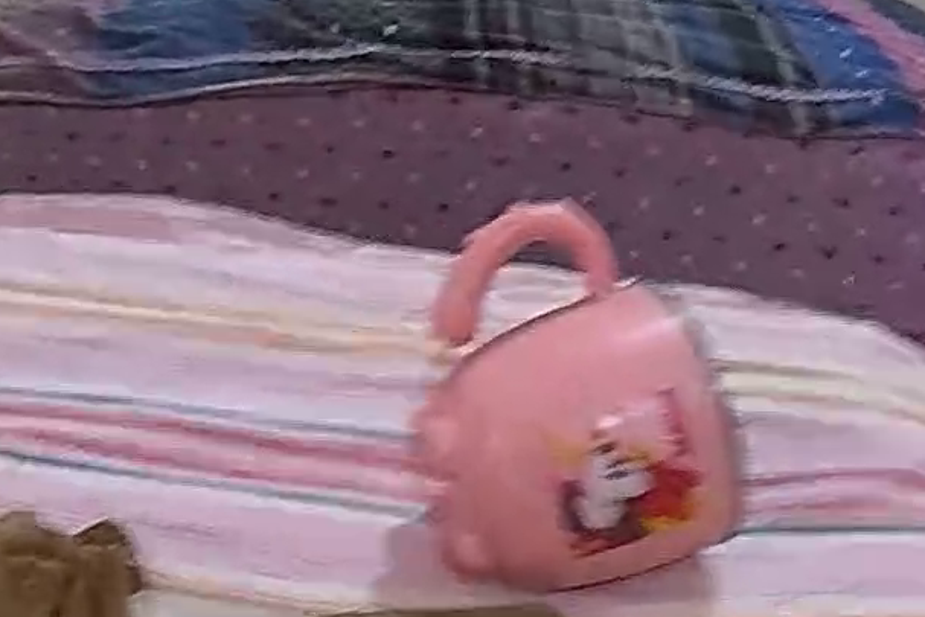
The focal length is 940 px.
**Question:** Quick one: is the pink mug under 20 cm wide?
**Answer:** Yes

